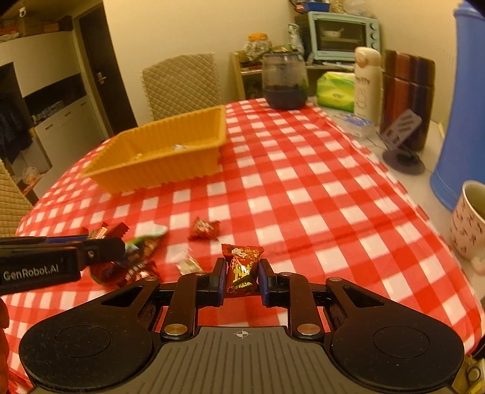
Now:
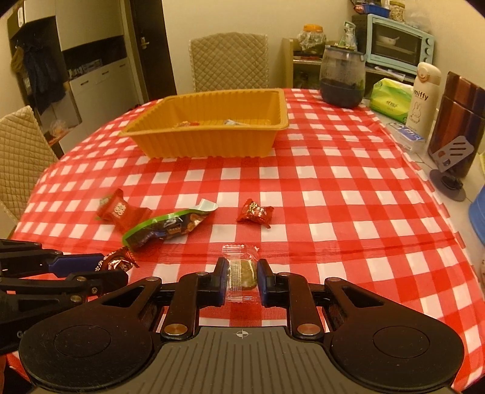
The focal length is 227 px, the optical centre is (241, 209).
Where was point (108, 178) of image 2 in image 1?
[76, 219]
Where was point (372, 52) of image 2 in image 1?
[318, 49]
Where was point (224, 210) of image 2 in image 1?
[176, 231]
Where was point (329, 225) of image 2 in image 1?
[276, 227]
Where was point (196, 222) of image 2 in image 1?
[151, 246]
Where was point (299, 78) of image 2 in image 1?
[252, 88]
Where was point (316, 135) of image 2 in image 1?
[262, 142]
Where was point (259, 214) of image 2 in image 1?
[206, 230]
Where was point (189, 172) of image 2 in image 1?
[145, 201]
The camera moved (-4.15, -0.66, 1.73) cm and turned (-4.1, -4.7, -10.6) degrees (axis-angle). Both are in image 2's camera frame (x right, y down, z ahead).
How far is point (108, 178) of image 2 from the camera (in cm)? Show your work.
In image 1: (76, 219)
Lens distortion: too large to triangulate
Depth by eye ≈ 35.6 cm
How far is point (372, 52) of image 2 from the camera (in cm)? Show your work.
In image 1: (318, 49)
Lens distortion: too large to triangulate
Depth by eye ≈ 82.2 cm
